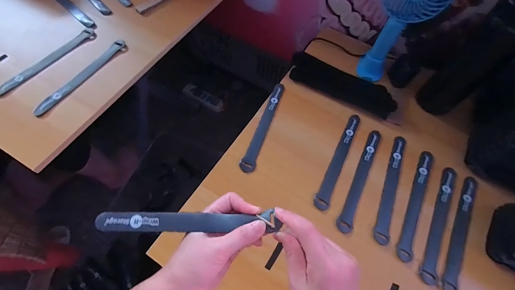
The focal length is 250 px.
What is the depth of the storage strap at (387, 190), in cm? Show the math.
Edges: (398, 136), (380, 244)
True size ≈ 18.1 cm
Size in the image = √((398 − 380)² + (244 − 136)²) = 109 px
Depth = focal length × true size / size in the image = 250 × 18.1 / 109 = 41.5 cm
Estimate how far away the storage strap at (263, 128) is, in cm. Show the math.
Edges: (283, 85), (244, 172)
True size ≈ 17.2 cm
Size in the image = √((283 − 244)² + (172 − 85)²) = 95 px
Depth = focal length × true size / size in the image = 250 × 17.2 / 95 = 45.3 cm
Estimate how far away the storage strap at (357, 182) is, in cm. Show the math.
Edges: (373, 130), (342, 232)
True size ≈ 17.7 cm
Size in the image = √((373 − 342)² + (232 − 130)²) = 107 px
Depth = focal length × true size / size in the image = 250 × 17.7 / 107 = 41.4 cm
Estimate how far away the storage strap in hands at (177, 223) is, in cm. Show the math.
Edges: (95, 225), (280, 220)
True size ≈ 20.0 cm
Size in the image = √((280 − 95)² + (225 − 220)²) = 185 px
Depth = focal length × true size / size in the image = 250 × 20.0 / 185 = 27.0 cm
